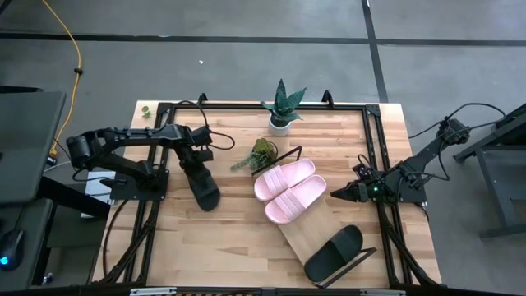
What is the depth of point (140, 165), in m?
0.901
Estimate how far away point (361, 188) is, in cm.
74.6
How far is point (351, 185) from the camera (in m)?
0.800
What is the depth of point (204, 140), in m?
0.912
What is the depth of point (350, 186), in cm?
80.1
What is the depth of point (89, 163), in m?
0.678
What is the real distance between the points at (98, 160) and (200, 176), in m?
0.302
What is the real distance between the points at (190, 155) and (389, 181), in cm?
63.7
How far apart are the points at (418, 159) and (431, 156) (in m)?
0.040
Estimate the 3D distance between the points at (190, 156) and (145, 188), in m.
0.213
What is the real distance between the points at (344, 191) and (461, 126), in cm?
45.3
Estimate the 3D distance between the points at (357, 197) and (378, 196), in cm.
7.1
